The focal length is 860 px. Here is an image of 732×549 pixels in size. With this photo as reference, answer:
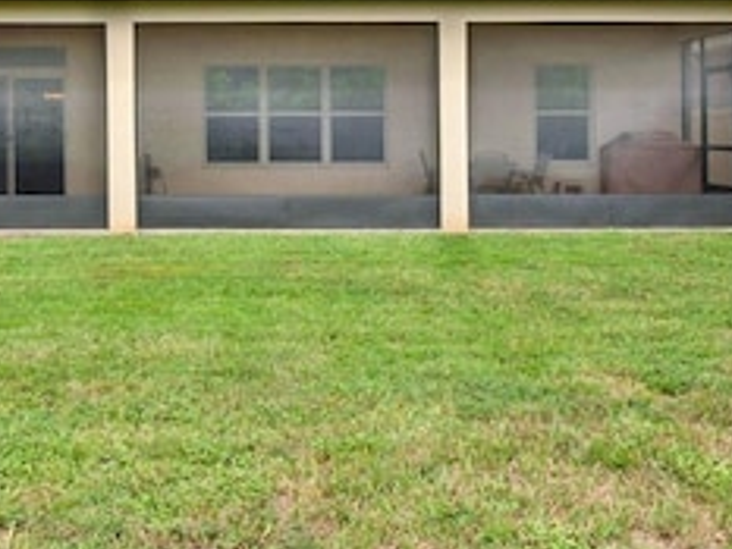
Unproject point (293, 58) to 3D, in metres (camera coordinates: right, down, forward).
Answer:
(-1.07, -3.18, 12.03)

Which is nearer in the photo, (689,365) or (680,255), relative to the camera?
(689,365)

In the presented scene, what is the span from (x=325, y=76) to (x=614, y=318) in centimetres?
691

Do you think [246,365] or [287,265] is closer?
[246,365]

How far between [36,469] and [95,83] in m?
8.81

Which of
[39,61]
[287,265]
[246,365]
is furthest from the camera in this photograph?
[39,61]

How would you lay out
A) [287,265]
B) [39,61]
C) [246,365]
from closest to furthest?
[246,365] < [287,265] < [39,61]

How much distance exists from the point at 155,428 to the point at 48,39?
8855mm

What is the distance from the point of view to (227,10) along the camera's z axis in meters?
10.3

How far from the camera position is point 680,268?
28.0 feet

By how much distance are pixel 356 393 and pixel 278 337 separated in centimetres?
125

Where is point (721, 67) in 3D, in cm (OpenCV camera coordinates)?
(475, -286, 1161)

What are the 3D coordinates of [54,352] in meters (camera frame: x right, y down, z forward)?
(-1.95, 0.46, 5.35)

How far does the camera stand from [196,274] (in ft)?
26.4

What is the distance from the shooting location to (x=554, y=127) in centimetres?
1172

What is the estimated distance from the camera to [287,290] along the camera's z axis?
24.1 feet

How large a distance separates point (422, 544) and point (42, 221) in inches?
352

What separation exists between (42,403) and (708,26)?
9.98 meters

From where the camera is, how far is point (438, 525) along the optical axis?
3.29 meters

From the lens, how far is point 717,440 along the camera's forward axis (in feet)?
13.8

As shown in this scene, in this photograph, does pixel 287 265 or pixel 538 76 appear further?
pixel 538 76

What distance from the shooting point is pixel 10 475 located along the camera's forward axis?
3.60 m

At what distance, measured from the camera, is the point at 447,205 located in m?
11.2
